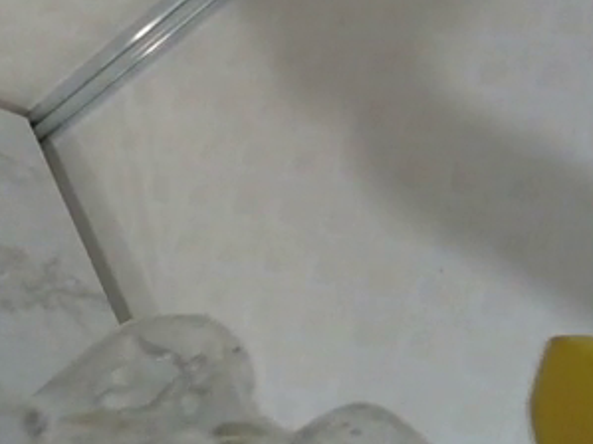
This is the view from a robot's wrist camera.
**Let me know the depth of point (506, 127).**
69.1 cm

**Identify the one closer to the camera: point (238, 131) or point (560, 328).**
point (560, 328)

**Has point (340, 377) got more than 200 cm of space between it and the camera?**
nope

**Is distance camera to point (30, 96) smaller than 100 cm?**
yep

**what is distance between point (506, 127) and point (74, 64)**
44.1 cm

